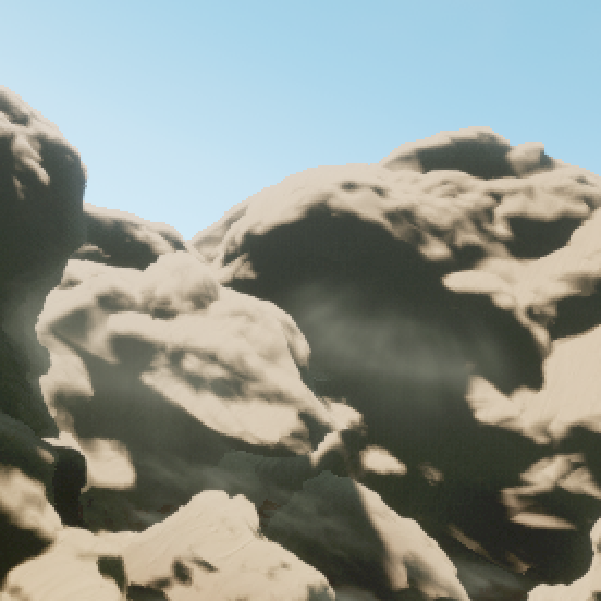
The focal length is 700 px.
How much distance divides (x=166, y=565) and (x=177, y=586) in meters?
1.94

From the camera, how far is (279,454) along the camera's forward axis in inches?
2792

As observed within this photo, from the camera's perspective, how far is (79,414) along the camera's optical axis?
7413cm

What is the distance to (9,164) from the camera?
53218 millimetres

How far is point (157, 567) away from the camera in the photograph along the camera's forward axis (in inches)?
2040

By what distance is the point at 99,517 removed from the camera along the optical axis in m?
65.9

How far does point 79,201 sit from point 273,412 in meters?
29.5

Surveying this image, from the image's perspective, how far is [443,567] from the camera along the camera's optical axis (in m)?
74.5

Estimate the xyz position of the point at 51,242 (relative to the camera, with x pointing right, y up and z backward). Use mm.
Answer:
(-20144, 4387, -54569)

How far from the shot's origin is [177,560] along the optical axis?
52.6m

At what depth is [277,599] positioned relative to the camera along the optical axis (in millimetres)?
52240

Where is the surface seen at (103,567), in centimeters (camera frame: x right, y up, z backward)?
(-1089, -1470, -3635)

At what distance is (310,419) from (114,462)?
21487 millimetres

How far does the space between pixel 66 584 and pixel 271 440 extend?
38.2m

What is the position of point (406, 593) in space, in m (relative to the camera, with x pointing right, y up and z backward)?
(10.51, -30.33, -70.65)

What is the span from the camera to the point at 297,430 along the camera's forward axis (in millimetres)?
72476
